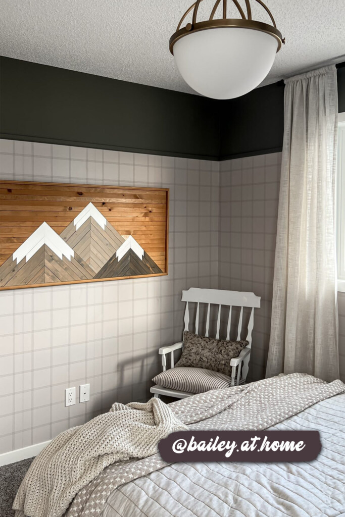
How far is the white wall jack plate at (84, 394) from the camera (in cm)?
328.1
